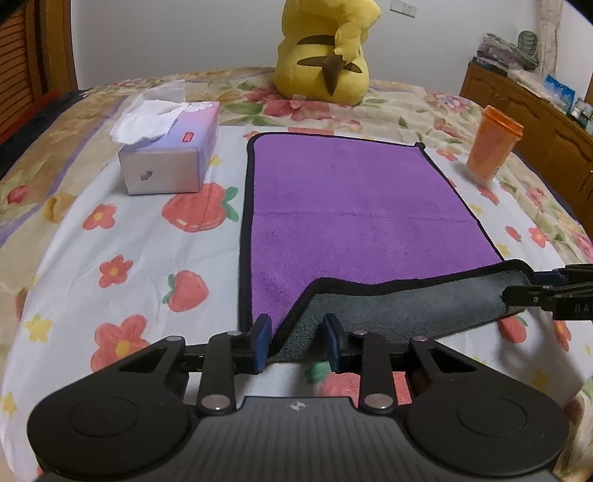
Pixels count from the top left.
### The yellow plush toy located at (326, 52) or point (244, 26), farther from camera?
Point (244, 26).

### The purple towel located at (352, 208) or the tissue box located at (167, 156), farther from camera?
The purple towel.

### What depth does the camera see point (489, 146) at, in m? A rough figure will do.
About 0.35 meters.

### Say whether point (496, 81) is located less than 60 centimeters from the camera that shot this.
No.

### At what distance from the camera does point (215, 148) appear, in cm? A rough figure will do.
About 35 centimeters.

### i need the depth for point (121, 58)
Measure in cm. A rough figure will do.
About 105 centimeters.

